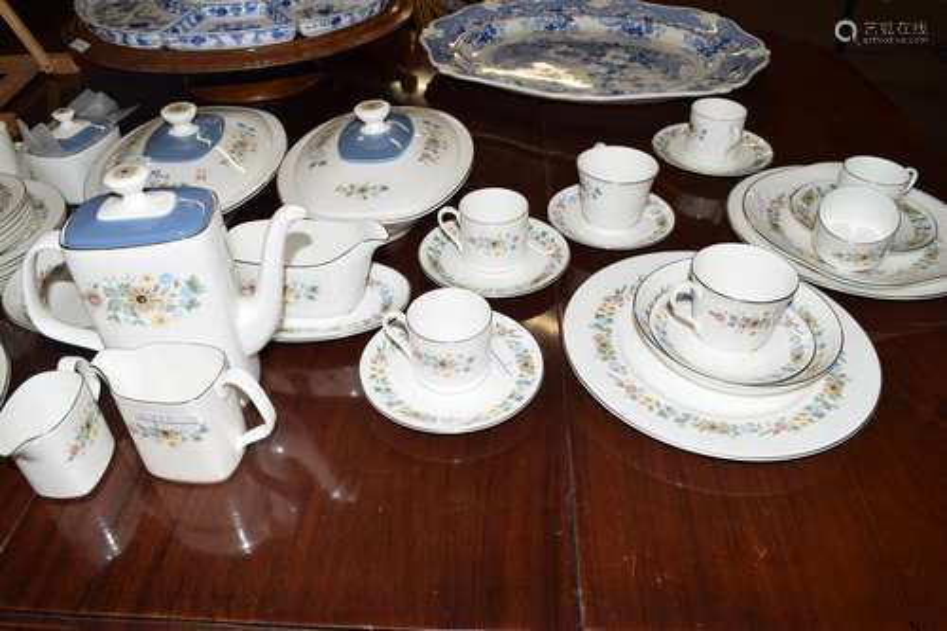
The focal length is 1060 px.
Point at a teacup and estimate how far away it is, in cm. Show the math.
Location: (735, 296)
Endpoints: (671, 313), (798, 275)
Apparent size = √((798 - 671)² + (313 - 275)²) = 133 px
Real size ≈ 11.5 cm
Depth = focal length × real size / apparent size = 1060 × 11.5 / 133 = 91.7 cm
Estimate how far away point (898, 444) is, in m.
0.875
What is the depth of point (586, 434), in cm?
88.4
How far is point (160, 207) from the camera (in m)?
0.805
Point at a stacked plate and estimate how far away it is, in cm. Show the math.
Location: (718, 381)
Endpoints: (563, 328), (874, 408)
Apparent size = √((874 - 563)² + (408 - 328)²) = 321 px
Real size ≈ 27.4 cm
Depth = focal length × real size / apparent size = 1060 × 27.4 / 321 = 90.5 cm
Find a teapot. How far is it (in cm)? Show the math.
Location: (161, 271)
Endpoints: (31, 251), (281, 292)
Apparent size = √((281 - 31)² + (292 - 251)²) = 253 px
Real size ≈ 19.5 cm
Depth = focal length × real size / apparent size = 1060 × 19.5 / 253 = 81.7 cm
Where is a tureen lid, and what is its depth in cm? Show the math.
Location: (201, 150)
Endpoints: (97, 162), (285, 146)
Apparent size = √((285 - 97)² + (162 - 146)²) = 189 px
Real size ≈ 18.9 cm
Depth = focal length × real size / apparent size = 1060 × 18.9 / 189 = 106.0 cm
